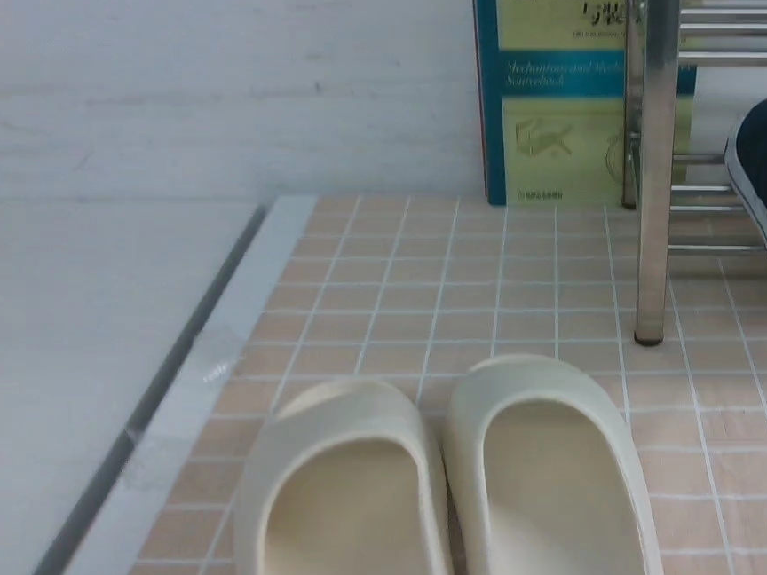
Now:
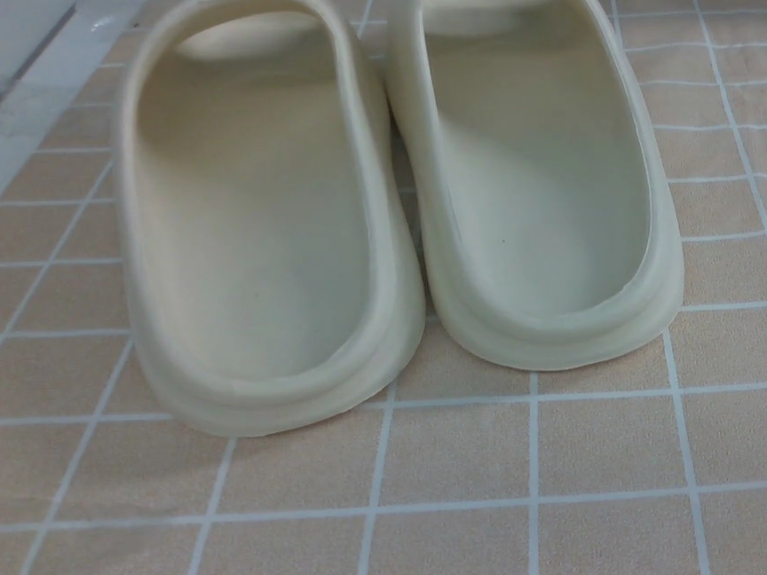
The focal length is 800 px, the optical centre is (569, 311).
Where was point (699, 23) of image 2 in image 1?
[689, 385]
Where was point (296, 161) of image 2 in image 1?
[375, 541]
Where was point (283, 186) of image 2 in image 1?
[366, 567]
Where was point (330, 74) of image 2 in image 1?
[403, 460]
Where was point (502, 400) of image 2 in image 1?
out of view
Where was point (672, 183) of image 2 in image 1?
[665, 556]
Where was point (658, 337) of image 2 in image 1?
out of view
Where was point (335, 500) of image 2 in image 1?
out of view
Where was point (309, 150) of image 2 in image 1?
[385, 529]
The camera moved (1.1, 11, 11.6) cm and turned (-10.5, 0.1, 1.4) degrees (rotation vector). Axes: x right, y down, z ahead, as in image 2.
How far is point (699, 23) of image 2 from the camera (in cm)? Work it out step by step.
In image 1: (689, 385)
Lens distortion: small
With the camera's turn undone = (689, 385) rotated by (10.5, -0.1, -1.4) degrees = (688, 235)
Parallax in y = 235 - 23 = 212 px
Pixels from centre = 235 - 311 = -76 px
Depth = (focal length * move down - pixels from centre * move ahead) / parallax = (800 * 11 - (-76) * 11.6) / 212 = (8800 - (-881.6)) / 212 = 9681.6 / 212 = 45.7 cm
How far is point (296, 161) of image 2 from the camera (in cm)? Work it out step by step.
In image 1: (375, 541)
Lens distortion: small
With the camera's turn undone = (375, 541) rotated by (10.5, -0.1, -1.4) degrees = (384, 393)
Parallax in y = 393 - 161 = 232 px
Pixels from centre = 393 - 311 = 82 px
Depth = (focal length * move down - pixels from centre * move ahead) / parallax = (800 * 11 - 82 * 11.6) / 232 = (8800 - 951.2) / 232 = 7848.8 / 232 = 33.8 cm
